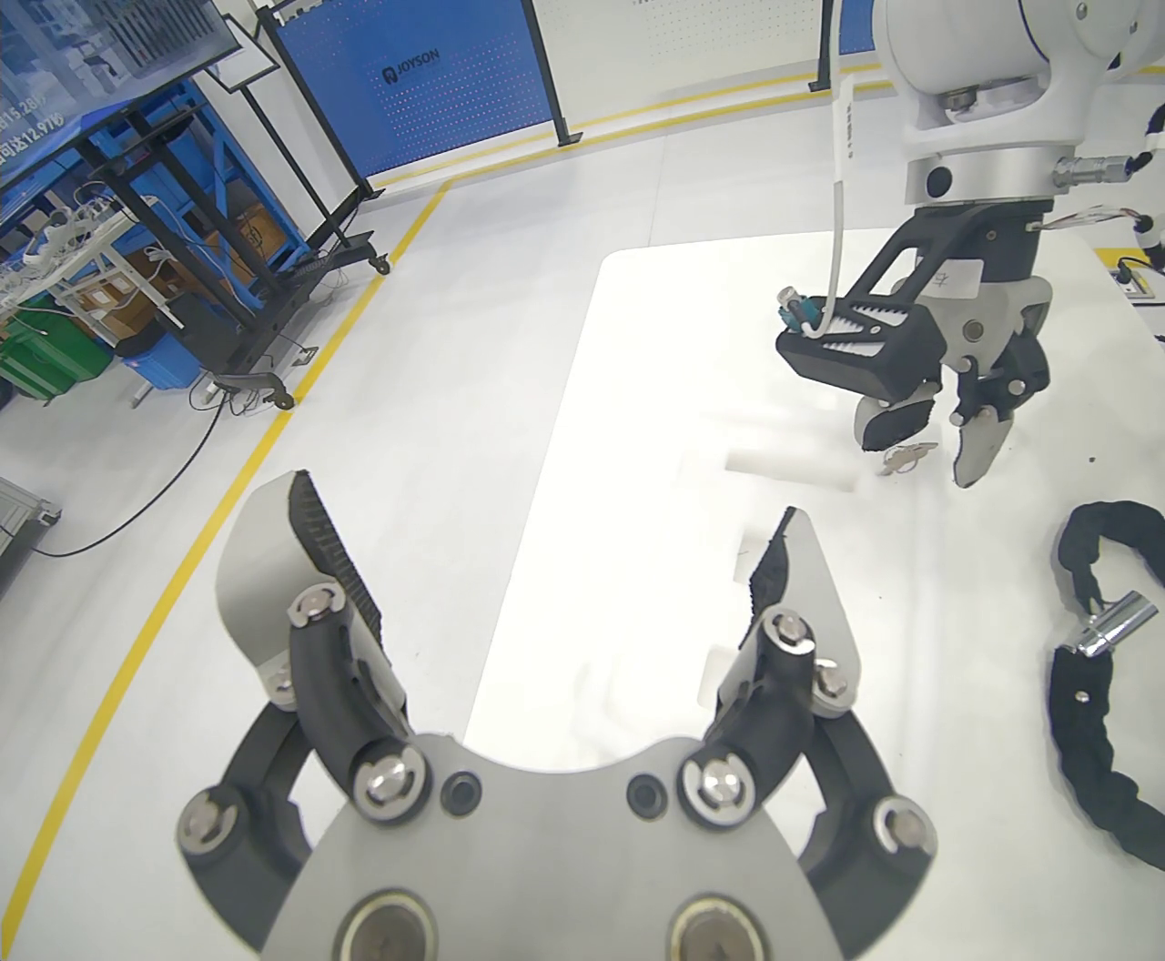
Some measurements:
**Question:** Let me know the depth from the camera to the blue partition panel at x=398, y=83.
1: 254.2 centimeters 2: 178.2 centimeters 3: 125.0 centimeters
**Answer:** 1

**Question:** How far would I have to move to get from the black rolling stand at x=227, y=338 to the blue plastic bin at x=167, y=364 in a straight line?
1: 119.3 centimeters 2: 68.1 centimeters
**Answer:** 2

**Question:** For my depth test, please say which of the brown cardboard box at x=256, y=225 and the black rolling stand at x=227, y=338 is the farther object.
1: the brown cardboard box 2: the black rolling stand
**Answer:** 1

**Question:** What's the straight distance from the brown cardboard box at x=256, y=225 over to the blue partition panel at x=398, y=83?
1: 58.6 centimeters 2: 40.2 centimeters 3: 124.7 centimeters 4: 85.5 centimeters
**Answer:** 3

